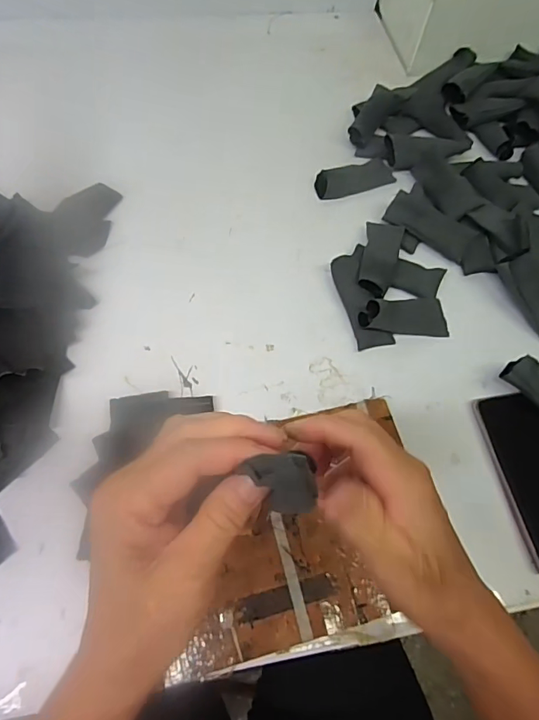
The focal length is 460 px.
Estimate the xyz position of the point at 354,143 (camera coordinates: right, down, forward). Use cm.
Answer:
(11.2, -28.7, 61.1)

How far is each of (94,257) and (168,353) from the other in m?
0.141

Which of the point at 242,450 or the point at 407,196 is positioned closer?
the point at 242,450

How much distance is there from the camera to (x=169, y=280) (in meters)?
0.503

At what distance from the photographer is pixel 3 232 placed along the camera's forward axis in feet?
1.600

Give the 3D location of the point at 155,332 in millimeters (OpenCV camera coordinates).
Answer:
(-120, -29, 475)

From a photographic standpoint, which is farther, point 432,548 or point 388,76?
point 388,76

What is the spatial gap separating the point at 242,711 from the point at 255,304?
414mm

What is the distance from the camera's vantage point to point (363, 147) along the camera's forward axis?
1.999 feet

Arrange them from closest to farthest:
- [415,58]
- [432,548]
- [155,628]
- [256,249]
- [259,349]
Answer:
1. [155,628]
2. [432,548]
3. [259,349]
4. [256,249]
5. [415,58]

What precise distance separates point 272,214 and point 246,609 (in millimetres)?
425

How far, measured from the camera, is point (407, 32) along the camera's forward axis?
67.9cm

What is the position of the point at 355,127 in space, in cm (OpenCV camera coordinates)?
(11.0, -30.0, 59.4)

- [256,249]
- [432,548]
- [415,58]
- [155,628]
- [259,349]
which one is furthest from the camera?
[415,58]

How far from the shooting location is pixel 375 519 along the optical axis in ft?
0.677

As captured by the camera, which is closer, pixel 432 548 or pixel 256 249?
pixel 432 548

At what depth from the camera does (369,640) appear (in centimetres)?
37.3

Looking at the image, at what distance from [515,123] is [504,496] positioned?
1.658ft

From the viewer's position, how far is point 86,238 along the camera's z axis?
506 millimetres

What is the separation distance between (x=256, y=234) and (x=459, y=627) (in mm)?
442

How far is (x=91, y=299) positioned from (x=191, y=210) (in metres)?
0.165

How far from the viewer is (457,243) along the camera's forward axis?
54.3 cm

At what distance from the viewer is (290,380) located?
0.467 meters
